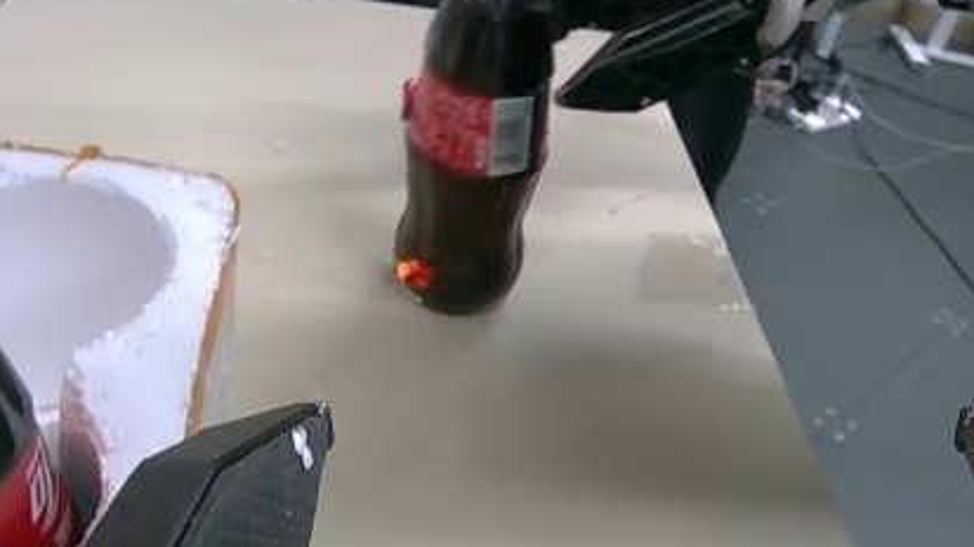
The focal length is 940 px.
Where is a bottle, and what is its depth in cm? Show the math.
Location: (479, 95)
Endpoints: (419, 78), (548, 88)
Span in the image = sqrt((548 - 419)**2 + (88 - 78)**2) = 129 px
True span ~ 5.0 cm
Depth = focal length * true span / span in the image = 940 * 5.0 / 129 = 36.4 cm
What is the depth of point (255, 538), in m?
0.080
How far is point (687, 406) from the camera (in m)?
0.391
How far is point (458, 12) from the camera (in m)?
0.334
